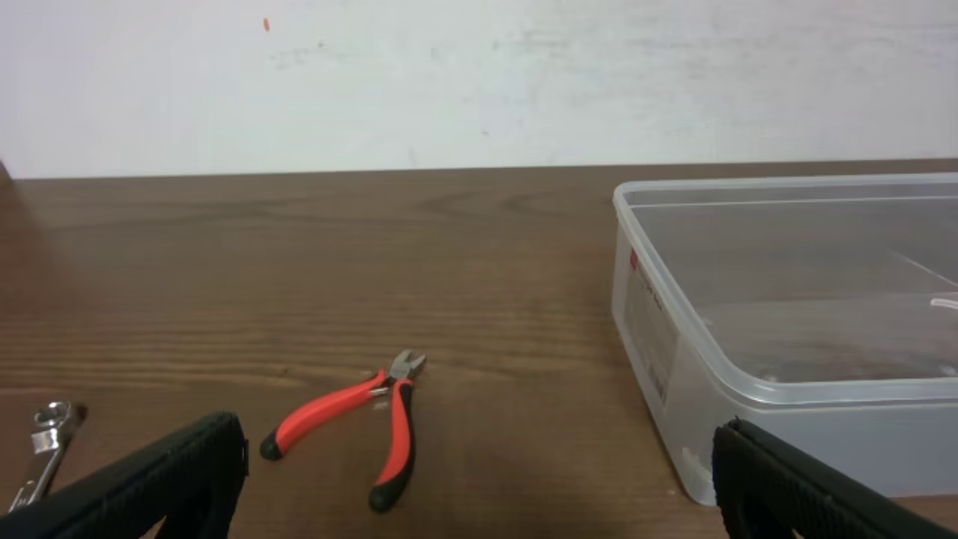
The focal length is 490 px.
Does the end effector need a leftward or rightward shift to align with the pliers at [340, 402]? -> Should be left.
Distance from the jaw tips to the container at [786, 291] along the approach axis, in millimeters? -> 259 millimeters ahead.
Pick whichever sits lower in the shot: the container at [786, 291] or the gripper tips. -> In the shot, the gripper tips appear lower than the container at [786, 291].
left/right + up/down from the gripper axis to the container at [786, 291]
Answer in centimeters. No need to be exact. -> The gripper should go 24 centimeters to the right and 11 centimeters down.
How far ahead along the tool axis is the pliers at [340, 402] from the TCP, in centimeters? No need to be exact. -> 16 centimeters in the pointing direction.
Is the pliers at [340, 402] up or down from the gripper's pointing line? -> To aim directly at the pliers at [340, 402], the end effector must shift, in its own frame, down.
